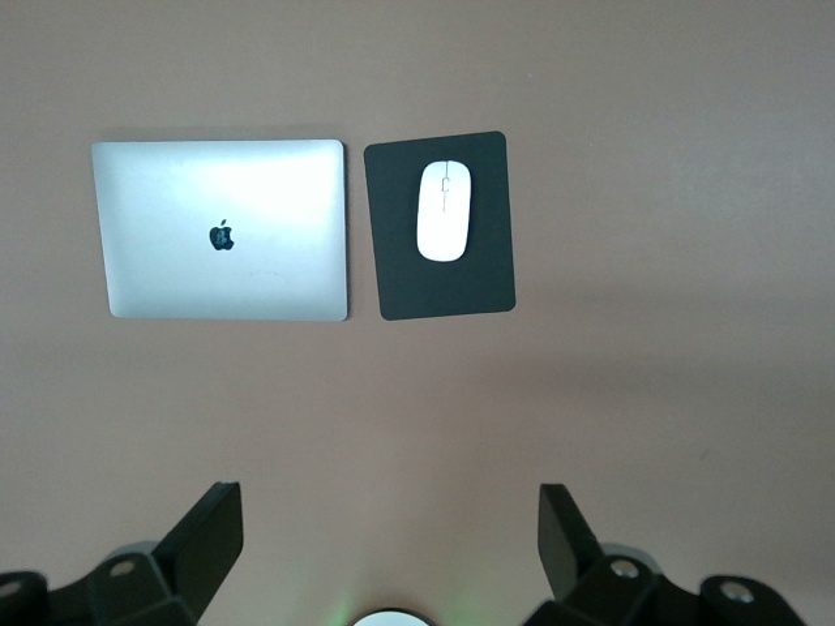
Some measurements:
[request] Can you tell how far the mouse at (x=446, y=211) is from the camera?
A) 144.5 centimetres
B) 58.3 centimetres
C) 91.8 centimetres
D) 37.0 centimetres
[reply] B)
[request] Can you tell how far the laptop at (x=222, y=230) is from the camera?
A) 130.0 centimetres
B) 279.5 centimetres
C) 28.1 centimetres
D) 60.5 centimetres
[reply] D)
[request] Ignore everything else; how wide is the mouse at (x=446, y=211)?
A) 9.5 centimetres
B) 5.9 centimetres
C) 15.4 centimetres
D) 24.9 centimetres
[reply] B)
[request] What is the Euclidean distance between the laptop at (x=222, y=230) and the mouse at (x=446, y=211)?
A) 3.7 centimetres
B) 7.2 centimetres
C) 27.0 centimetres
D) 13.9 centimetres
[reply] C)
